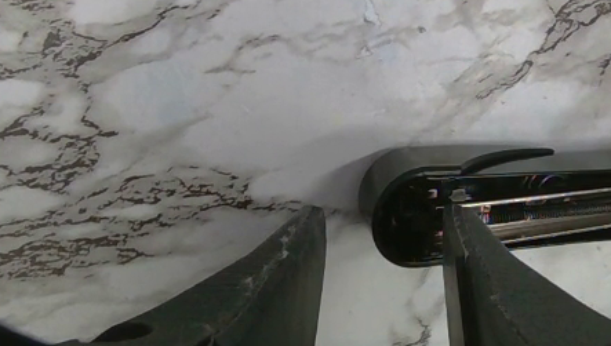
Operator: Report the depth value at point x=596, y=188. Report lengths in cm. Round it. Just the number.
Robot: 16
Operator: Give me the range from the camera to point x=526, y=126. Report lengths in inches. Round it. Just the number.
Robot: 7
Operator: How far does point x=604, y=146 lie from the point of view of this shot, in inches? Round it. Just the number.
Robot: 7
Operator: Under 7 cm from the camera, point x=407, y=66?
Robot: No
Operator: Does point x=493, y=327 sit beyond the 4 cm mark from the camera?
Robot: Yes
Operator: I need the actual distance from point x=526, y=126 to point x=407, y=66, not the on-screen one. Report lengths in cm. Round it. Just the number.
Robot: 5
